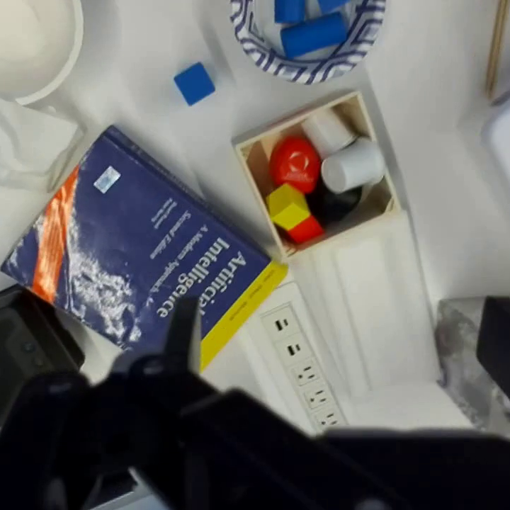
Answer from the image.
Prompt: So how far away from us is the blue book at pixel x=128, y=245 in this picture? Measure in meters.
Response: approx. 0.550 m

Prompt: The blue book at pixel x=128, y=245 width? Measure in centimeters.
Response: approx. 24.3 cm

